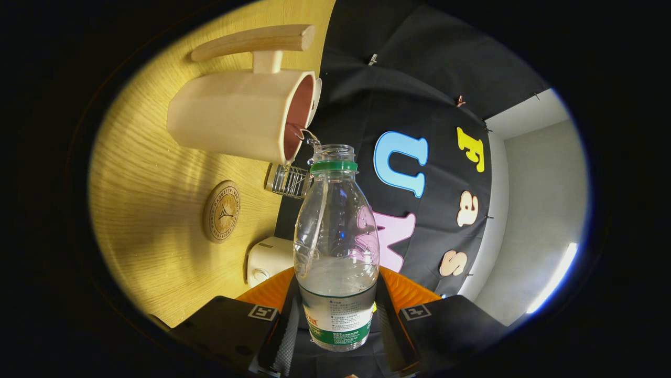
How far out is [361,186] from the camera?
710mm

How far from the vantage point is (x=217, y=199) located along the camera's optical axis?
180mm

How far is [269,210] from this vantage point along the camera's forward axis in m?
0.423

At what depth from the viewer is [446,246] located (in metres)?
0.809

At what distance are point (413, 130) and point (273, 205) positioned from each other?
0.801 meters

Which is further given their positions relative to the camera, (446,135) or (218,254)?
(446,135)

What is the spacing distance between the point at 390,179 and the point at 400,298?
2.302 feet

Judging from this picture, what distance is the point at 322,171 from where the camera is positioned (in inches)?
4.14

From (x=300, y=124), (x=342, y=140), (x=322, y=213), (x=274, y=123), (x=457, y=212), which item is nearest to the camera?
(x=274, y=123)

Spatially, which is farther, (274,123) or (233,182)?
(233,182)

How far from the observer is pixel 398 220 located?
739mm

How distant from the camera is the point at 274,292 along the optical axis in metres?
0.090

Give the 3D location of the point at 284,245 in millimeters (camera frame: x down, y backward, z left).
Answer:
(130, -358, 124)

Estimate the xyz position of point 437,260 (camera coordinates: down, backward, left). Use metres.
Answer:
(0.419, -0.791, -0.548)

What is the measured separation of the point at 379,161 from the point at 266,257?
62.5 cm

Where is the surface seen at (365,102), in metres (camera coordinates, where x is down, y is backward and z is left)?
(-0.551, -0.756, -0.132)

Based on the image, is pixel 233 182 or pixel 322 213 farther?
pixel 233 182

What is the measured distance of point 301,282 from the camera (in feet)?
0.325

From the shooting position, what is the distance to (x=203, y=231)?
0.161m

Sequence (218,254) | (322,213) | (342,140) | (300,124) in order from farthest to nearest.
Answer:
(342,140) > (218,254) > (300,124) > (322,213)

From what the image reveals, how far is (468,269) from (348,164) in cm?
136.3

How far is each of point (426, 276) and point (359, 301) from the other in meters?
0.939

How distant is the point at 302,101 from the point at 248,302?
0.538 feet
